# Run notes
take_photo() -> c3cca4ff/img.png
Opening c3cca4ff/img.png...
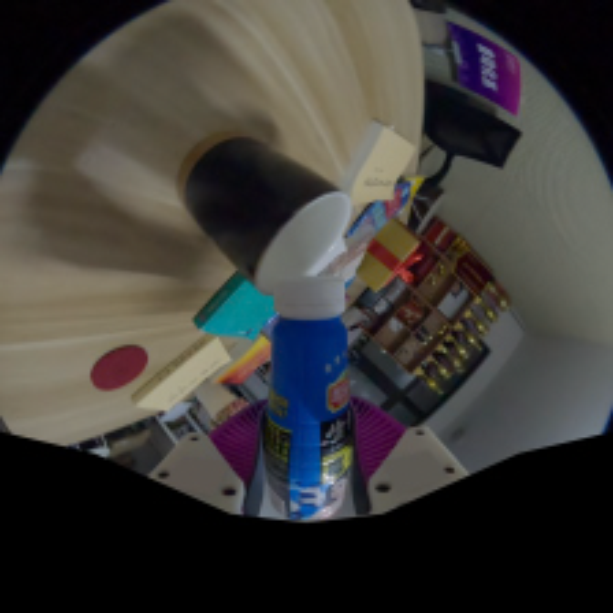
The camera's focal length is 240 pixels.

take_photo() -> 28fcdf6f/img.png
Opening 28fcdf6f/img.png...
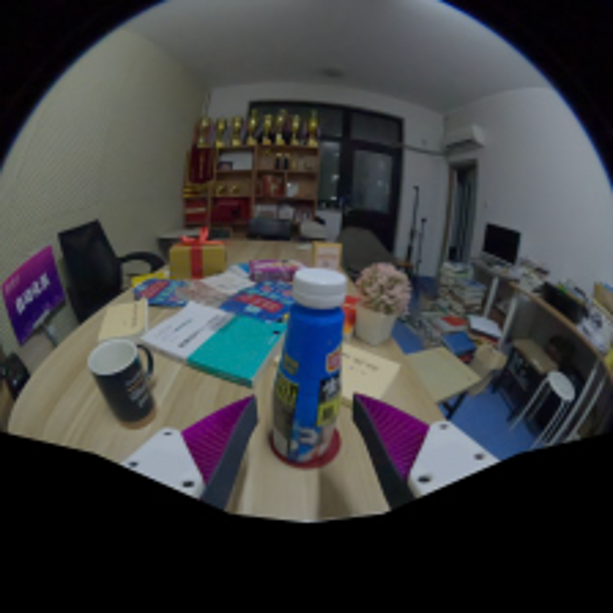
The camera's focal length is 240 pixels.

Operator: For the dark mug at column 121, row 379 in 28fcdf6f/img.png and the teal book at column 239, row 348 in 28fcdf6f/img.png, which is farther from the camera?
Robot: The teal book.
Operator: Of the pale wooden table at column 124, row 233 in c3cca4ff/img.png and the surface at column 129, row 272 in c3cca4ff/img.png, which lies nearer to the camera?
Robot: The pale wooden table at column 124, row 233 in c3cca4ff/img.png.
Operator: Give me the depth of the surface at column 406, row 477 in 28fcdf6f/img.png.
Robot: 64 millimeters.
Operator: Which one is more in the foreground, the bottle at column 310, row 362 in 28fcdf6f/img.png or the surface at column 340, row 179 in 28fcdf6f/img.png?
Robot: The bottle at column 310, row 362 in 28fcdf6f/img.png.
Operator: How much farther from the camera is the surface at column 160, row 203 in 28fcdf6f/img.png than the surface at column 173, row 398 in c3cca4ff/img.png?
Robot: 1848 millimeters.
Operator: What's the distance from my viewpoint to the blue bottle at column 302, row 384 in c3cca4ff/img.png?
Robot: 106 millimeters.
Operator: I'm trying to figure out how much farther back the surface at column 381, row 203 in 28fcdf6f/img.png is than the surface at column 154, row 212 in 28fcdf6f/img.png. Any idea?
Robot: 1045 millimeters.
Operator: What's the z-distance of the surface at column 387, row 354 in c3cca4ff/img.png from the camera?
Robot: 3262 millimeters.
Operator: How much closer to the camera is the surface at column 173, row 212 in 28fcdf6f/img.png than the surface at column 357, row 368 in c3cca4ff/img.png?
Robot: 787 millimeters.
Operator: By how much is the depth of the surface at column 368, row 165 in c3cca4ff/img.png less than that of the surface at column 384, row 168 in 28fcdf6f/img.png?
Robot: 2682 millimeters.
